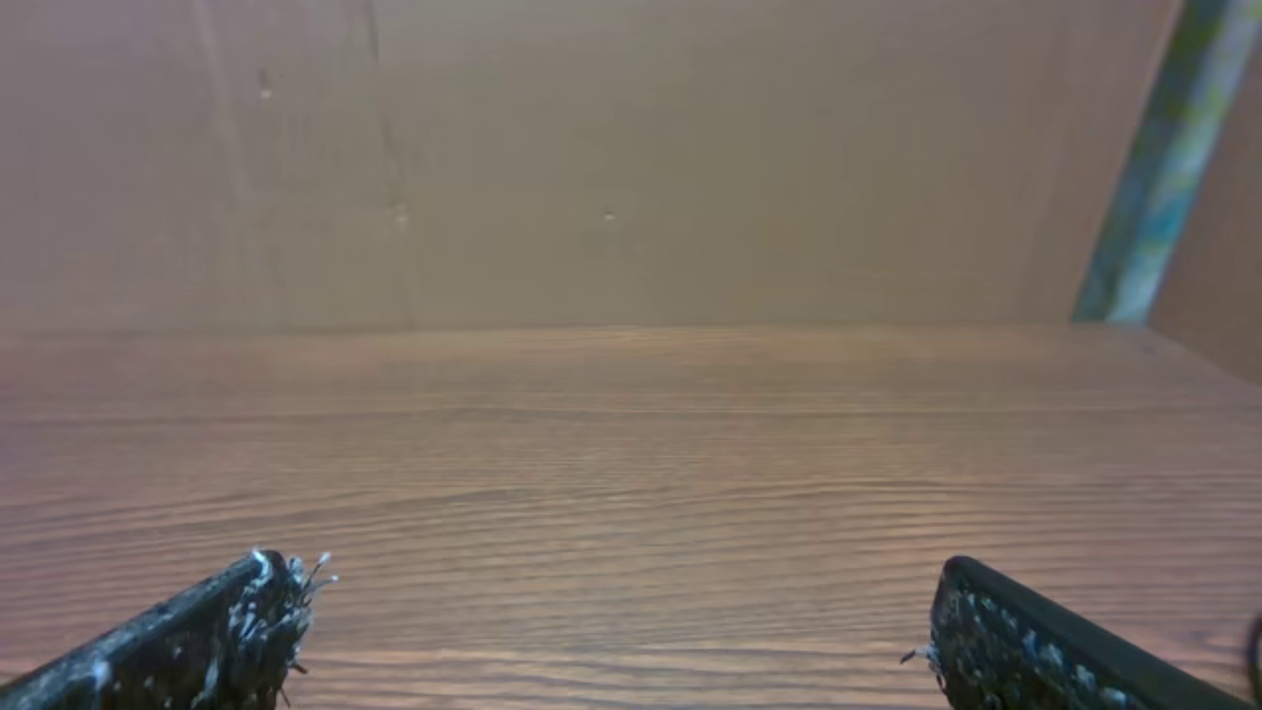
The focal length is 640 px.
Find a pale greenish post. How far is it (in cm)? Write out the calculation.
Pixel: (1164, 160)
Endpoints: (1133, 147), (1203, 173)
Size in pixels = sqrt((1203 - 1133)^2 + (173 - 147)^2) = 75 px
Actual size ≈ 6.7 cm
Distance = focal length * actual size / size in pixels = 640 * 6.7 / 75 = 57.2 cm
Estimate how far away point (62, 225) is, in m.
0.587
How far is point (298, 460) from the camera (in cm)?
43.6
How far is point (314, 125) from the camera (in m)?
0.556
